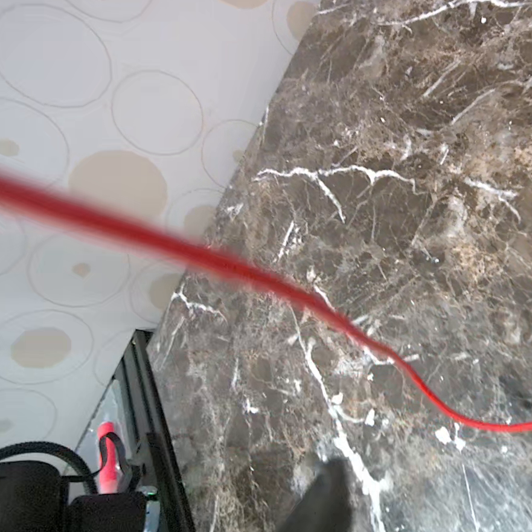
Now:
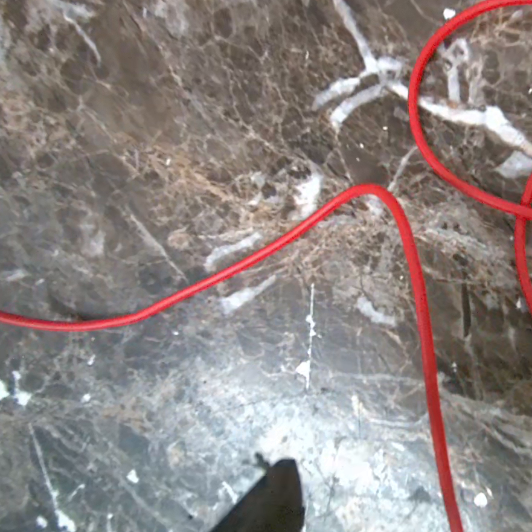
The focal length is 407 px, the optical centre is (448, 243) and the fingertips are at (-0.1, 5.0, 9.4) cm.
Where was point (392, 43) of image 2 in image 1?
out of view
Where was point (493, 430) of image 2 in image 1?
out of view
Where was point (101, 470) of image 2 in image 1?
[513, 512]
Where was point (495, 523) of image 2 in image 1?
out of view
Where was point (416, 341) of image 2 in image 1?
out of view
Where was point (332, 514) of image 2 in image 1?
out of view
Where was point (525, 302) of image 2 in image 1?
out of view
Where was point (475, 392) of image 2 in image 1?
out of view
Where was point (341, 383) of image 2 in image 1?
out of view
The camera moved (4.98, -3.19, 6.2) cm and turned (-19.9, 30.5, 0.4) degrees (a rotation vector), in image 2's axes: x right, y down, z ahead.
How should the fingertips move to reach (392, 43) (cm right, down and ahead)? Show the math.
Match in image 1: out of view, so can't triangulate
Depth by eye ≈ 14.4 cm
Right of the camera ≈ -2.0 cm
Down from the camera ≈ -6.6 cm
From the fingertips = (right, down, depth) - fingertips = (-2.0, -6.6, 14.4) - (-0.1, 5.0, 9.4) = (-1.9, -11.6, 5.0) cm
Between the fingers? no
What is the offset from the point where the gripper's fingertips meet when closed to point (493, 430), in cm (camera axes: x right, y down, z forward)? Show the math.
Match in image 1: out of view, so can't triangulate
Depth by eye ≈ 13.6 cm
Right of the camera ≈ 1.5 cm
Down from the camera ≈ 5.8 cm
From the fingertips = (right, down, depth) - fingertips = (1.5, 5.8, 13.6) - (-0.1, 5.0, 9.4) = (1.6, 0.8, 4.2) cm
Between the fingers? no
